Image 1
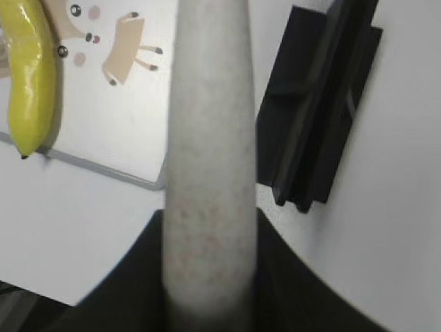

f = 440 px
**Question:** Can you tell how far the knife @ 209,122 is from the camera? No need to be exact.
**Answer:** 8 cm

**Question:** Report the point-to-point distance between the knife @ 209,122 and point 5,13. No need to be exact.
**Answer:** 36 cm

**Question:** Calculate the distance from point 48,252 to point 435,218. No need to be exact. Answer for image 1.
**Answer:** 34 cm

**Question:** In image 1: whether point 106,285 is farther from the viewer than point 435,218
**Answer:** no

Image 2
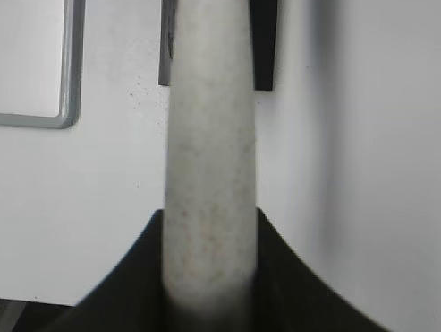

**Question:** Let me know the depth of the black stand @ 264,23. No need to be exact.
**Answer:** 29 cm

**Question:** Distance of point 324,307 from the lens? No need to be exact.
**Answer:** 7 cm

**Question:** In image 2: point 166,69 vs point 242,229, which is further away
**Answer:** point 166,69

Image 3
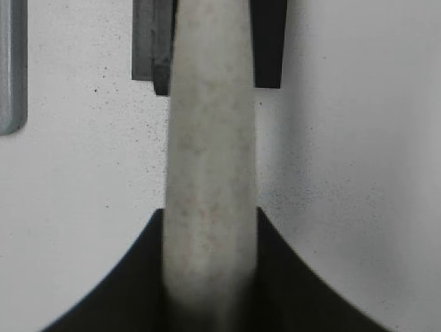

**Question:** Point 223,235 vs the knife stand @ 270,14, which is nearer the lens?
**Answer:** point 223,235

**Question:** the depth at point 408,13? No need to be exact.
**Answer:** 22 cm

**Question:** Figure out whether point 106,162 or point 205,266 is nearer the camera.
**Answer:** point 205,266

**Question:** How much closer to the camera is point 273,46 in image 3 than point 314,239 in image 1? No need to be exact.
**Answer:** 16 cm

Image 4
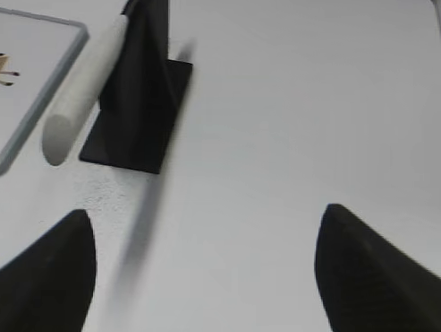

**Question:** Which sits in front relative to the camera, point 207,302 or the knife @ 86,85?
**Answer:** the knife @ 86,85

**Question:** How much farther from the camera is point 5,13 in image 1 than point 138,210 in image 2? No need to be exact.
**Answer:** 5 cm

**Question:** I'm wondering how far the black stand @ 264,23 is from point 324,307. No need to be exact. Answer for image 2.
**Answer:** 25 cm

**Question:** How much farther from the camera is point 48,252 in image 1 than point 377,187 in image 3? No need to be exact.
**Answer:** 16 cm

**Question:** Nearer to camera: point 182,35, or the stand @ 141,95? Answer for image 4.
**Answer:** the stand @ 141,95

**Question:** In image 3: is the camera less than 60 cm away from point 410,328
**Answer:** yes

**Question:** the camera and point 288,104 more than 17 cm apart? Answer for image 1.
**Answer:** yes

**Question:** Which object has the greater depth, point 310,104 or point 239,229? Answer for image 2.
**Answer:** point 310,104

